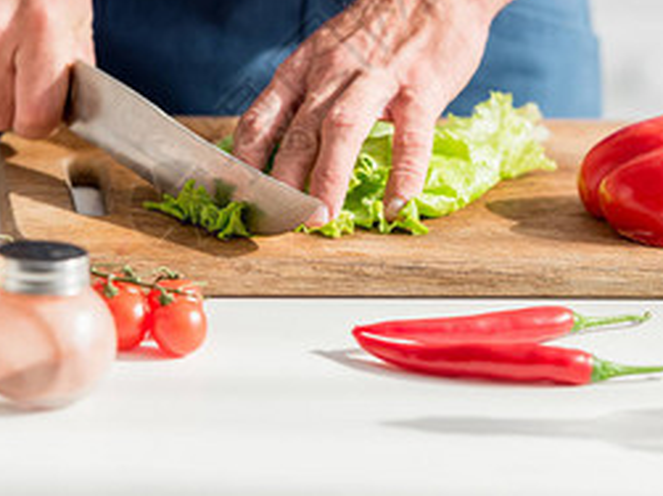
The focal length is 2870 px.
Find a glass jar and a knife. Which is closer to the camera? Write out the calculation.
Glass jar: at (38, 328), depth ≈ 104.0 cm
Knife: at (175, 151), depth ≈ 127.5 cm
Comparison: 104.0 < 127.5
Closer to the camera: glass jar
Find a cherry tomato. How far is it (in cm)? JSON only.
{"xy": [125, 312], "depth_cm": 112.2}
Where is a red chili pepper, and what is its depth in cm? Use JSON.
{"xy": [500, 362], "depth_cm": 111.5}
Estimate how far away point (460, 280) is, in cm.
122.7
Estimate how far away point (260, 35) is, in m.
1.529
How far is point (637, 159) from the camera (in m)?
1.289
